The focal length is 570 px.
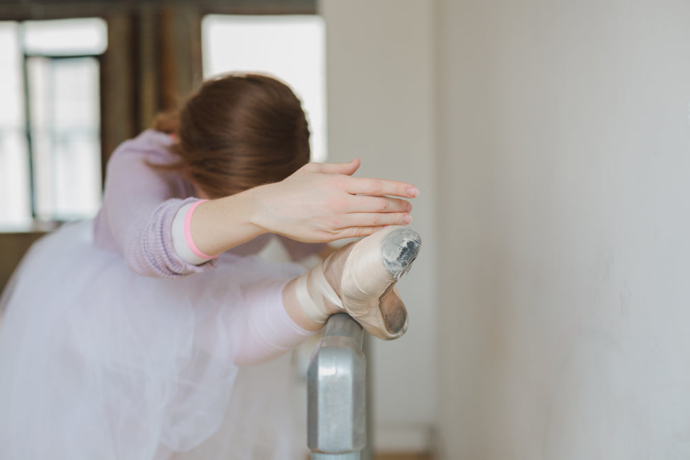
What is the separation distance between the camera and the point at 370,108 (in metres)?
2.06

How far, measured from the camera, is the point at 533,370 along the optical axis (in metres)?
0.73

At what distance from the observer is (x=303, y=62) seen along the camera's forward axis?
516cm

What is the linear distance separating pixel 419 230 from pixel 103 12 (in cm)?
434

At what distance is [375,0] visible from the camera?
2.04 metres

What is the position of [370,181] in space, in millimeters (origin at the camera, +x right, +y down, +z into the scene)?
(26, -50, 589)

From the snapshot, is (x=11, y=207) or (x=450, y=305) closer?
(x=450, y=305)

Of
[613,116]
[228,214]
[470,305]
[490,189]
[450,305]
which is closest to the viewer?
[613,116]

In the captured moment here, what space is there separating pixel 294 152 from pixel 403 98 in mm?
1211

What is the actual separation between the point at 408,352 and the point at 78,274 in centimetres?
135

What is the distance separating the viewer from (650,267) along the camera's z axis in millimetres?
413

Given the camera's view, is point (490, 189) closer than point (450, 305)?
Yes

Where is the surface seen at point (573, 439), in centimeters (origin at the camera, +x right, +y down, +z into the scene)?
(23, 21, 57)

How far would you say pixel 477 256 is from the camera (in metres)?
1.19

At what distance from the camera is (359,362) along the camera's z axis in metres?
0.43

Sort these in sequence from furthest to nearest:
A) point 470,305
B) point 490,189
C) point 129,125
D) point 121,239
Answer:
point 129,125 > point 470,305 > point 490,189 > point 121,239

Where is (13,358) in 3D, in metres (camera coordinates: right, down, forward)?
(-0.57, 0.22, 0.97)

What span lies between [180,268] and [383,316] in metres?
0.27

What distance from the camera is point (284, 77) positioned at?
17.0 ft

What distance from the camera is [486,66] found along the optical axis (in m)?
1.08

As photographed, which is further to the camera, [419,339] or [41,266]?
[419,339]

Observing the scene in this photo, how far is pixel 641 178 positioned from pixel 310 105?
489cm

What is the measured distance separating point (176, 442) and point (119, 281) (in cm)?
28
